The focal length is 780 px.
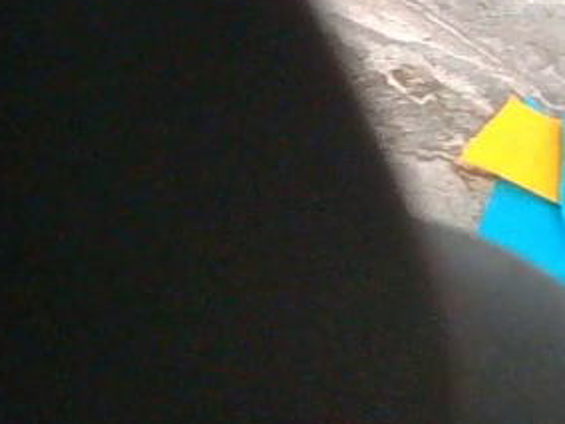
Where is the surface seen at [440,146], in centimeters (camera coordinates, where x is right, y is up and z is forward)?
(6.8, 2.8, 32.9)

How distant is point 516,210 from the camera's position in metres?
0.316

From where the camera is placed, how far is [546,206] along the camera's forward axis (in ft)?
1.038

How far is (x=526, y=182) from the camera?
12.53 inches

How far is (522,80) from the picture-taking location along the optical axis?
1.142 feet

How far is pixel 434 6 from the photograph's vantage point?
1.202 ft

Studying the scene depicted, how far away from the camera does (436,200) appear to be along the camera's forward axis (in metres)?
0.317

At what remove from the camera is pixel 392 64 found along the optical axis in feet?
1.143

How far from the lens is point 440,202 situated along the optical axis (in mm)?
316

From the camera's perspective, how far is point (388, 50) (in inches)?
13.86
